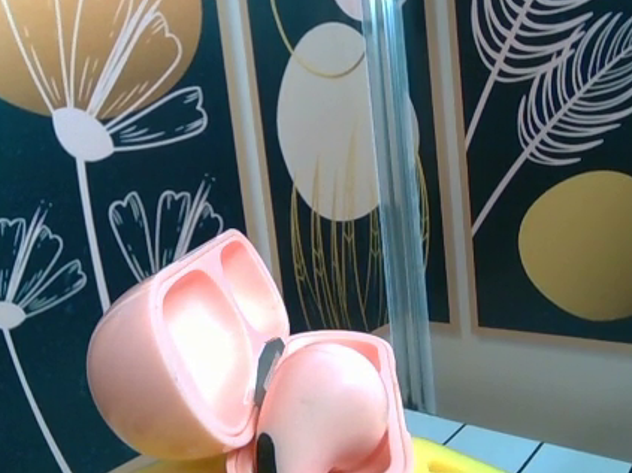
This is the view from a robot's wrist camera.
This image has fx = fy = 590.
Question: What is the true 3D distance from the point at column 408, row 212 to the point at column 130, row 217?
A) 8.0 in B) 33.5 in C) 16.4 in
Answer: C

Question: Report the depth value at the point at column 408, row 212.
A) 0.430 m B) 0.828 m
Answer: B

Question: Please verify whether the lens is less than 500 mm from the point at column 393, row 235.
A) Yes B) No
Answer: B

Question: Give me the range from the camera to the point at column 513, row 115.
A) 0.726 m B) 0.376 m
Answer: A

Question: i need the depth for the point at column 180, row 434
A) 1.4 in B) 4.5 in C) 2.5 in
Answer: C

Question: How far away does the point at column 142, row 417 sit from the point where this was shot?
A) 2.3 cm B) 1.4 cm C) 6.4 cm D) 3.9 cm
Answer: C

